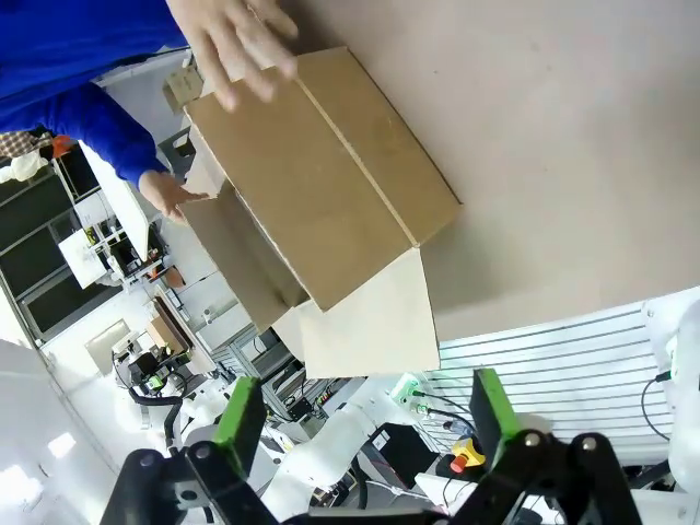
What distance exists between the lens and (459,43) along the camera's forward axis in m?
0.344

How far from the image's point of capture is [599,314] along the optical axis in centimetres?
52.7

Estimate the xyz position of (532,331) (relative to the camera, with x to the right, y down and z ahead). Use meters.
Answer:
(0.324, 0.108, 0.653)

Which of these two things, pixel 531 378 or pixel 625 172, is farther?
pixel 531 378

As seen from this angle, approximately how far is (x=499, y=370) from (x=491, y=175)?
0.498 meters

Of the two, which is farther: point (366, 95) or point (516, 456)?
point (366, 95)

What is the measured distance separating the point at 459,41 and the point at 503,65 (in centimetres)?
5.2

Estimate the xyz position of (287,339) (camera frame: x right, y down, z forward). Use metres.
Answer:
(-0.178, 0.190, 1.086)

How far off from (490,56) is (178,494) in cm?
40.8

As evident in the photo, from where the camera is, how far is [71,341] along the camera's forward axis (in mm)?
4534

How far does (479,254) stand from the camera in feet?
1.573

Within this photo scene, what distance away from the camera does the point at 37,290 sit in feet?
14.473

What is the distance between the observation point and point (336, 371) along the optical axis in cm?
56.0

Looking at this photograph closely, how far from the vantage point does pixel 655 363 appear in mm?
488

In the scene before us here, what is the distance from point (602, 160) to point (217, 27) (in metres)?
0.389

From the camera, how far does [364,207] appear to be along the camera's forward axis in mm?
393

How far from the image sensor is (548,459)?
3.51 inches

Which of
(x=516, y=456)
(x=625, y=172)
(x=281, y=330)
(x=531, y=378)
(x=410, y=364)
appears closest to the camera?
(x=516, y=456)

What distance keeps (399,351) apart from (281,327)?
2.239ft

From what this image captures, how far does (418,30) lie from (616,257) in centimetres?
31.8

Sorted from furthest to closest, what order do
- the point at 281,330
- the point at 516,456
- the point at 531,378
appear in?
the point at 281,330 → the point at 531,378 → the point at 516,456

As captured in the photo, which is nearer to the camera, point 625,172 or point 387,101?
point 625,172

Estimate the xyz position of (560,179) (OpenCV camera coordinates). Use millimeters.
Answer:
(211, -92, 353)
